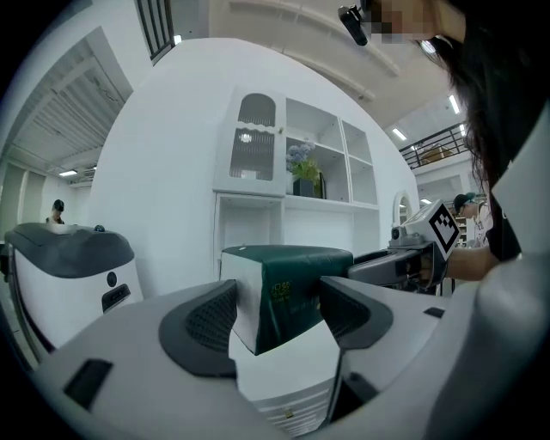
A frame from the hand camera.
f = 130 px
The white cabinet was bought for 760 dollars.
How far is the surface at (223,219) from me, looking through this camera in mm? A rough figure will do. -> 652
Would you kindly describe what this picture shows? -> A wide-angle view shows a gripper holding a green and white pack in front of a white cabinet with open shelves, with people nearby in a bright indoor space.
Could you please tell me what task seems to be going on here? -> A gripper seems to be picking up or moving a dark green and white pack.
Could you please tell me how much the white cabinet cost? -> The white cabinet cost 760 dollars.
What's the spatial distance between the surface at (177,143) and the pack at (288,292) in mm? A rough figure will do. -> 1046
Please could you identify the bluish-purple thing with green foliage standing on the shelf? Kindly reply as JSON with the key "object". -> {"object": "potted flowers"}
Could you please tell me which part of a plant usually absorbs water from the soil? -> The roots
